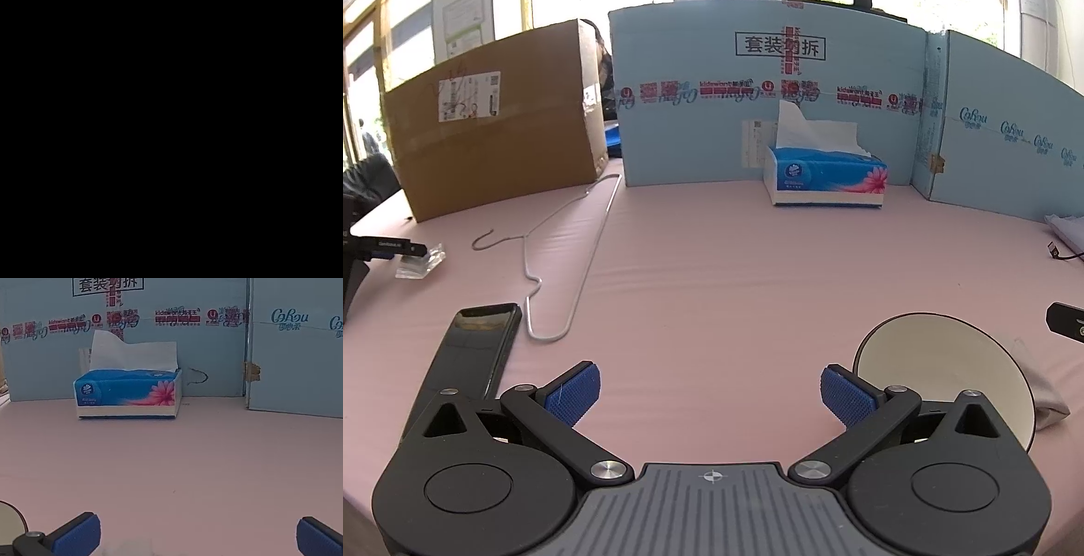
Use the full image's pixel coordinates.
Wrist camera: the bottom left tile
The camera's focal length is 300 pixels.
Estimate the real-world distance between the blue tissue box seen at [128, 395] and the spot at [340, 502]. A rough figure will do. 12 inches.
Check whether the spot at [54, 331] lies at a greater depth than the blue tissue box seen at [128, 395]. Yes.
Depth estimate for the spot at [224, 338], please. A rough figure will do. 20 inches.
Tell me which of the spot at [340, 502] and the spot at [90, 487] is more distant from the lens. The spot at [90, 487].
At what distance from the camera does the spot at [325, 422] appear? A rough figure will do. 17 inches.
